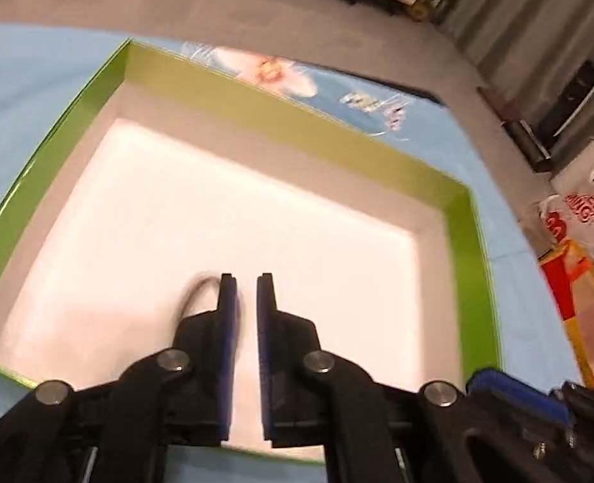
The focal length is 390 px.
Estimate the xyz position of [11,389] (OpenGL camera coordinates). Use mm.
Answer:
(-138, -82, -149)

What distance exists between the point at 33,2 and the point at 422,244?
1.295m

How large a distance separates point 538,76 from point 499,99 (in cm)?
29.8

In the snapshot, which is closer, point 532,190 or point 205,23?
point 205,23

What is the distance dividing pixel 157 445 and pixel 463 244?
26.5 centimetres

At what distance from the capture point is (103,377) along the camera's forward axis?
0.583 ft

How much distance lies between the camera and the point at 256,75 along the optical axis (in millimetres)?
356

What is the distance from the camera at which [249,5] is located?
1.352 metres

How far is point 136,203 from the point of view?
23.4 centimetres

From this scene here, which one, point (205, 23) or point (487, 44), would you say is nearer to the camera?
point (205, 23)

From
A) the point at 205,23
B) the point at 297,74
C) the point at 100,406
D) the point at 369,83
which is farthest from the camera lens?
the point at 205,23

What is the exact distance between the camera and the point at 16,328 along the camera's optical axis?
6.46 inches

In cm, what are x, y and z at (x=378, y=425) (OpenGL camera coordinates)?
(1.6, -3.5, -6.7)

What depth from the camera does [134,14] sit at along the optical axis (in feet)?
3.362

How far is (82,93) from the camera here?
6.68 inches

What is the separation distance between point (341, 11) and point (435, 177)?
179.2cm

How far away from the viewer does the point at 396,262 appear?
31.3cm

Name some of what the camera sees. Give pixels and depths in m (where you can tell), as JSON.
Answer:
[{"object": "silver bangle", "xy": [193, 297]}, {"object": "green box", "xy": [298, 106], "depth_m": 0.238}]
